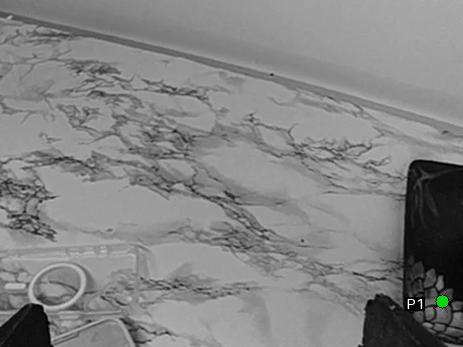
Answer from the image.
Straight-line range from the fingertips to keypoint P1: 30.0 cm.
